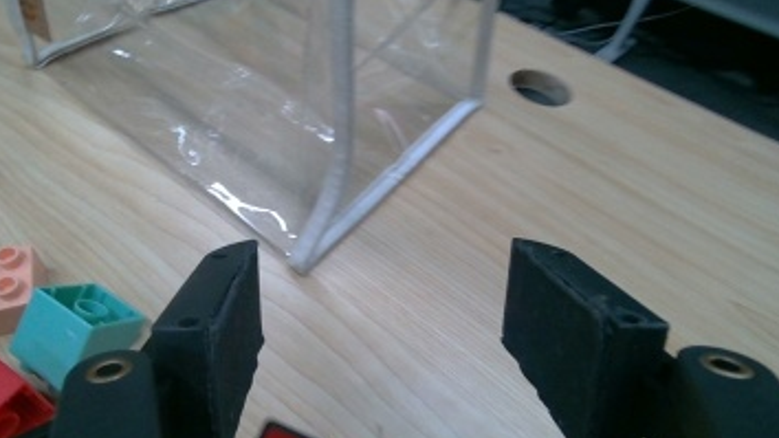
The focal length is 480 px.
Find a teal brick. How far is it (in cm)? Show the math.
Location: (80, 322)
Endpoints: (41, 374), (104, 289)
Apparent span = sqrt((104 - 41)**2 + (374 - 289)**2) = 106 px
Physical span ~ 4.0 cm
Distance = focal length * physical span / apparent span = 480 * 4.0 / 106 = 18.1 cm
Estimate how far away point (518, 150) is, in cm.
32.3
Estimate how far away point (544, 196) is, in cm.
29.7
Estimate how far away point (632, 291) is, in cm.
25.9
